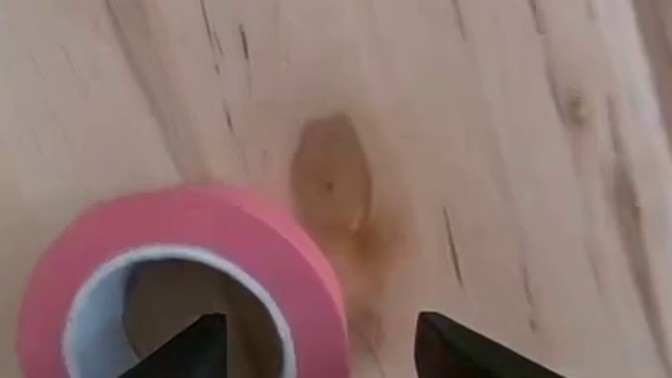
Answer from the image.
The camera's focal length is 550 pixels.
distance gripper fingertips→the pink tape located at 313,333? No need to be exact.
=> 1cm
